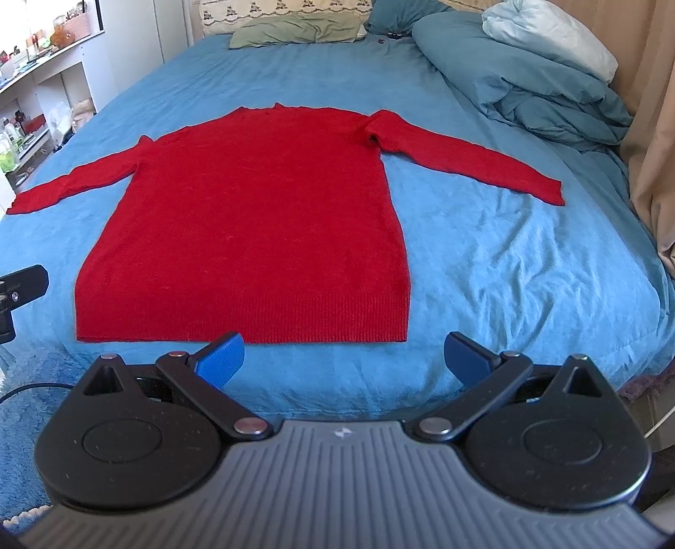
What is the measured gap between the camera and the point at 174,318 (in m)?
0.334

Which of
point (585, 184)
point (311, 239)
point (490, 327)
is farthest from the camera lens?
point (585, 184)

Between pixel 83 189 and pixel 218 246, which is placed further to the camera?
pixel 83 189

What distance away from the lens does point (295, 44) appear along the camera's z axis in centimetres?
116.7

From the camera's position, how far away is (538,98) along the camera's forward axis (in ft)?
1.966

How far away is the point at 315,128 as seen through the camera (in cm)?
61.1

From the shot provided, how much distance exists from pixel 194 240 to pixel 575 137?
3.086 feet

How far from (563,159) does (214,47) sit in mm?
1541

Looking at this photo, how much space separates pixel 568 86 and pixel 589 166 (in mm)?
226

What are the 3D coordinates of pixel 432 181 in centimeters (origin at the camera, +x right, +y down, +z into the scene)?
(15.8, -15.0, 51.8)

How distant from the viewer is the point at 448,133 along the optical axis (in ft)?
2.158

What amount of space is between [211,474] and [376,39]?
66.41 inches

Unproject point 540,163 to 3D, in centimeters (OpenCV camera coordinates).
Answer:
(44.4, -23.3, 57.0)

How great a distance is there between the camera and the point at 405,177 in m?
0.525

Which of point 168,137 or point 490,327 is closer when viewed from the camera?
point 490,327

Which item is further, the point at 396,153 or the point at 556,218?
the point at 396,153

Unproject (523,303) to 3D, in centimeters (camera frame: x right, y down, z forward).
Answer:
(23.6, 4.8, 35.7)

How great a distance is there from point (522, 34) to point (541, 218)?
0.605 m

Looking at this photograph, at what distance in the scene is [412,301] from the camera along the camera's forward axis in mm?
372

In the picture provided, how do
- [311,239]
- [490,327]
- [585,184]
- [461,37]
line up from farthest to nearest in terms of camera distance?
[461,37] > [585,184] > [311,239] > [490,327]

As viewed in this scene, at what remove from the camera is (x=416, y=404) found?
30.2 centimetres

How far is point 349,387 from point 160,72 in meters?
1.357

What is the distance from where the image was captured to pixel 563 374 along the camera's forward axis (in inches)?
2.72
